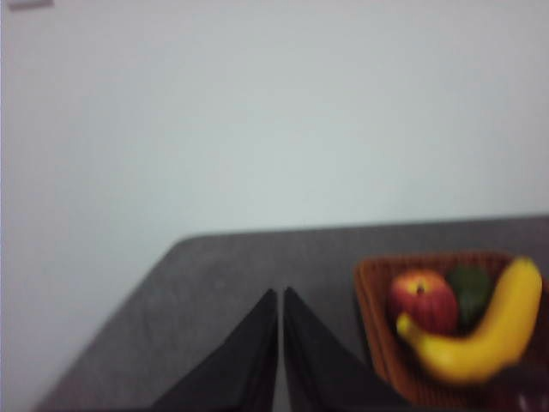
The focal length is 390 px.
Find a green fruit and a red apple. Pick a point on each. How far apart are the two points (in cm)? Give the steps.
Green fruit: at (472, 283), depth ~ 41.1 cm
Red apple: at (420, 292), depth ~ 38.1 cm
Gap across the image ~ 6.5 cm
Depth gap = 41.1 - 38.1 = 3.0 cm
Distance = sqrt(gap across the image**2 + depth gap**2) = sqrt(6.5**2 + 3.0**2) = 7.2 cm
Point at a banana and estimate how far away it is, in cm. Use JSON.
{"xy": [456, 360], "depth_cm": 31.9}
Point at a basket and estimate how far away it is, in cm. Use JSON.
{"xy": [393, 360], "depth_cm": 32.5}
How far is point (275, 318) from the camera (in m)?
0.104
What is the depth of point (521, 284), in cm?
38.2
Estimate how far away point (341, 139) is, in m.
0.707
